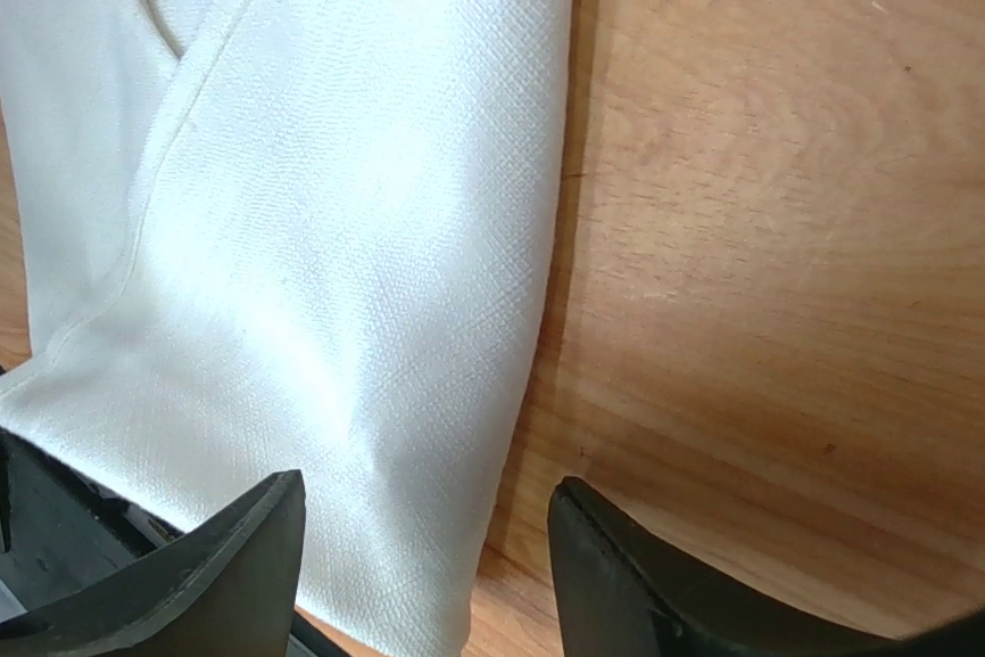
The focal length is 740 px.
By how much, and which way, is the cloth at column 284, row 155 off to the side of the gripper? Left: 33 mm
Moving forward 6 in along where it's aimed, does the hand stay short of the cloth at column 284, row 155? No
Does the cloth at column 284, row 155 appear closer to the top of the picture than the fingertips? Yes
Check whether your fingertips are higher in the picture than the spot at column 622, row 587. Yes
